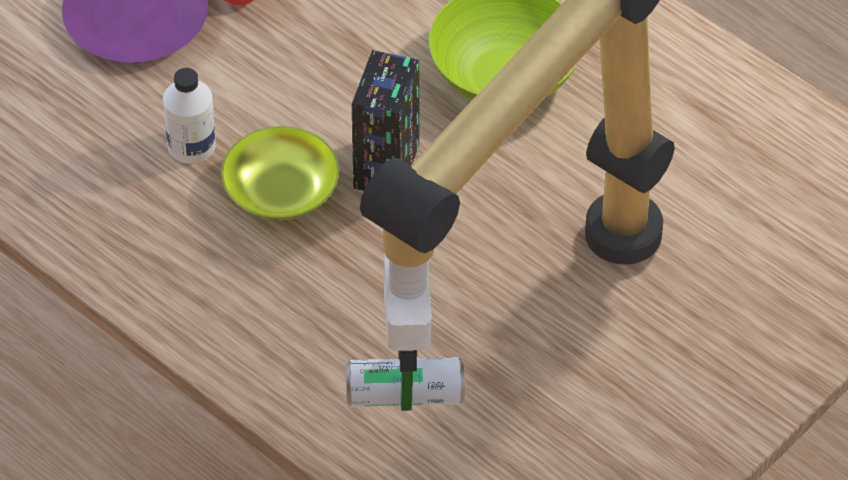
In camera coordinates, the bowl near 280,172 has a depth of four hundred nine centimetres.
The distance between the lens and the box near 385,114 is three hundred ninety-five centimetres.
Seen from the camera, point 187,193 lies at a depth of four hundred eight centimetres.
